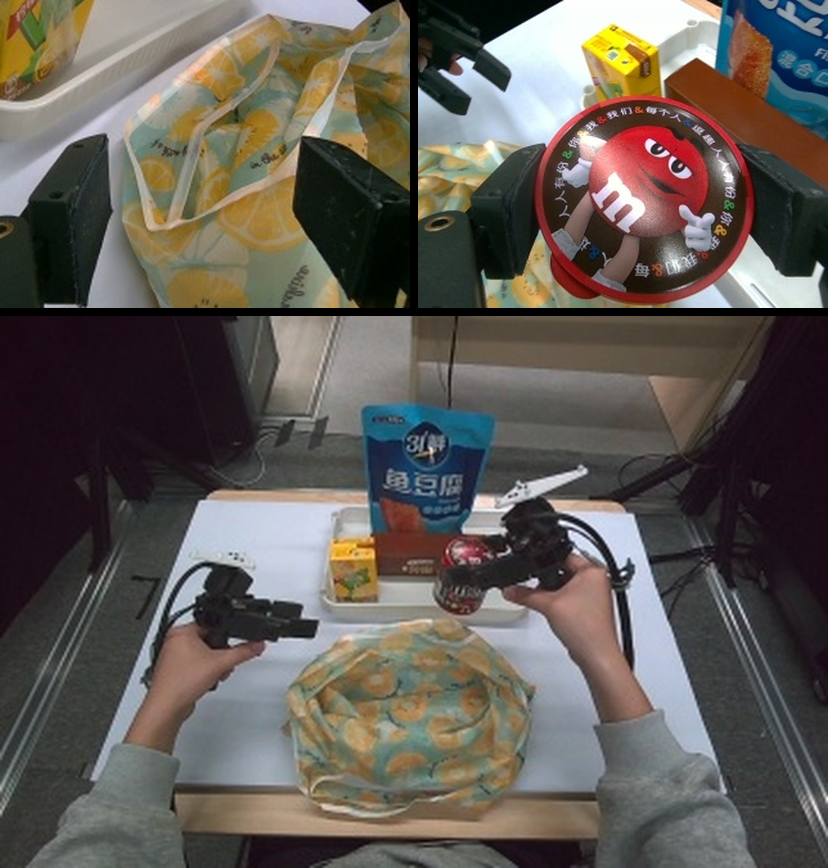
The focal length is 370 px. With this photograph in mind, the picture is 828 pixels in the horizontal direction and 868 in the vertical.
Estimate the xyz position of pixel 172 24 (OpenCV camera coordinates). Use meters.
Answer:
(-0.021, -0.084, 0.239)

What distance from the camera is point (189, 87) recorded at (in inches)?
9.09

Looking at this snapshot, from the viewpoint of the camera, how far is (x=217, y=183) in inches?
7.24

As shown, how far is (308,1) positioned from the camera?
1.523ft

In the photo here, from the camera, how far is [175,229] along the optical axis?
0.162 metres

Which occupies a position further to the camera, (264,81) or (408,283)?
(264,81)

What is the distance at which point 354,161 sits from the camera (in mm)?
90

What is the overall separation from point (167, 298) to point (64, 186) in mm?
98

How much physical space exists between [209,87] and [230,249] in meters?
0.124

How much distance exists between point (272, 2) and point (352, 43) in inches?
7.38

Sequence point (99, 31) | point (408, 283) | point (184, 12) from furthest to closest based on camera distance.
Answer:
point (184, 12) > point (99, 31) > point (408, 283)

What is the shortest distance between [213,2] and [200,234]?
0.195 m

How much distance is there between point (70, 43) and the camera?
7.96 inches

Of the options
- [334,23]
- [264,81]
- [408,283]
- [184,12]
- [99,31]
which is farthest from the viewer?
[334,23]

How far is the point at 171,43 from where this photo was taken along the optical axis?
0.862 feet

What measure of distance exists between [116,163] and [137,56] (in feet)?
0.222

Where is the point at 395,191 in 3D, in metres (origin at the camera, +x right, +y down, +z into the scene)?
(0.037, 0.007, 0.076)

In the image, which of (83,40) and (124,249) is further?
(83,40)

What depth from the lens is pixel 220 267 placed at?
0.462 ft

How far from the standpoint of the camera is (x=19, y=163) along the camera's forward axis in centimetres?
18.2

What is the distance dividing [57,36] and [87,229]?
0.137m

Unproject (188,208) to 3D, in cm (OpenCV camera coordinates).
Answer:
(-0.9, 2.7, 18.1)

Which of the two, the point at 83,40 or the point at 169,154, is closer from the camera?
the point at 169,154
